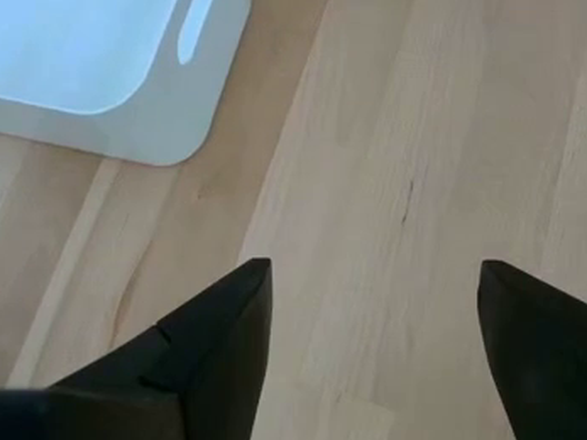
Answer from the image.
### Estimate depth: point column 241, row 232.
About 11.1 inches.

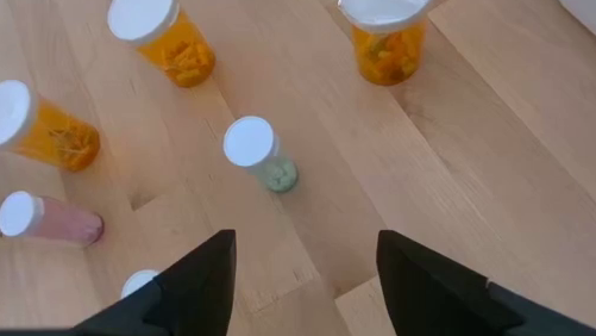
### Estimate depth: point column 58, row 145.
About 9.9 inches.

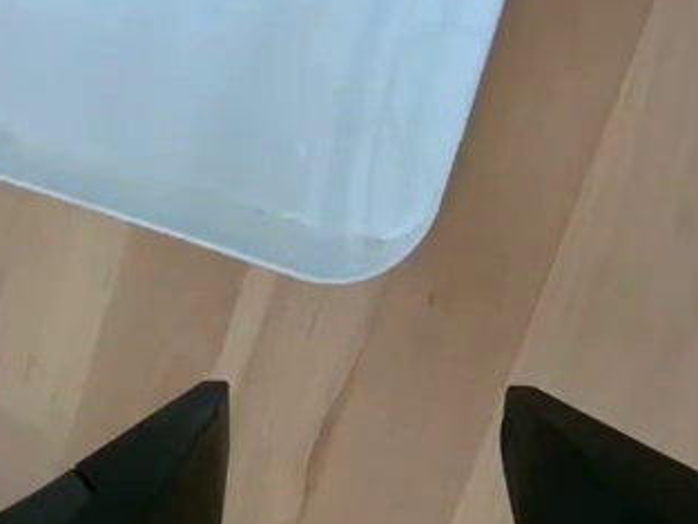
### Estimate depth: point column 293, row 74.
About 9.5 inches.

